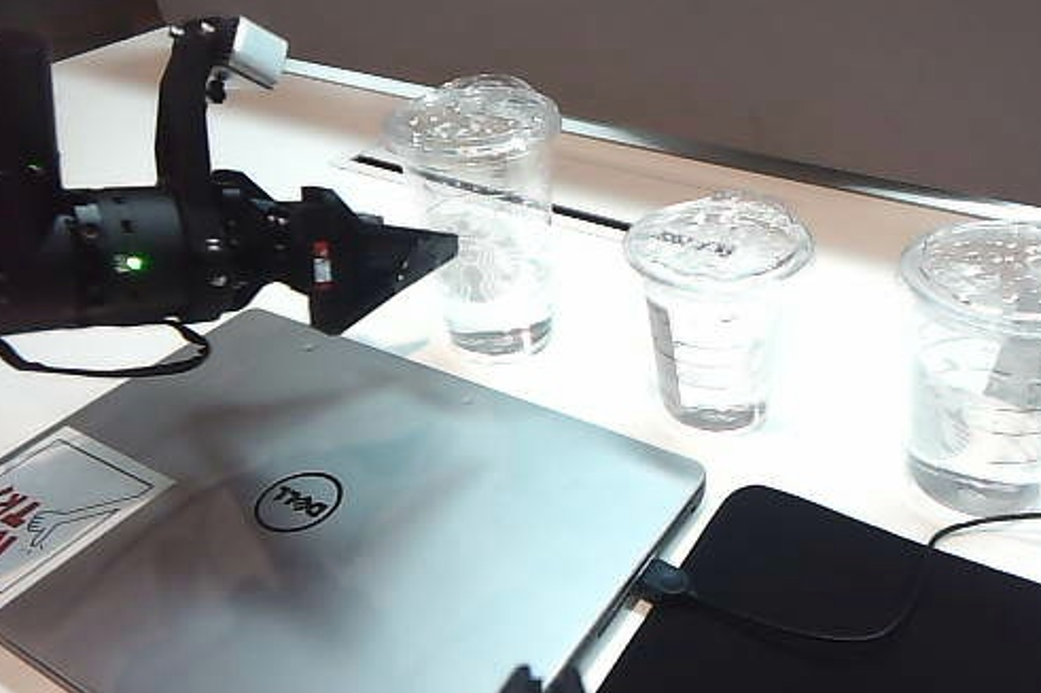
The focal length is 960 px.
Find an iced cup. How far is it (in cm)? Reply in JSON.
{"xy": [475, 140], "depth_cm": 50.2}
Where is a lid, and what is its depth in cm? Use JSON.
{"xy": [1037, 278], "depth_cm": 41.6}
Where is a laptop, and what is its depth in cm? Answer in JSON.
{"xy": [293, 554], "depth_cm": 43.0}
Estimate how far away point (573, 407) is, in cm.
54.5
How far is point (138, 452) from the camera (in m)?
0.491
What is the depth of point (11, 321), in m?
0.363
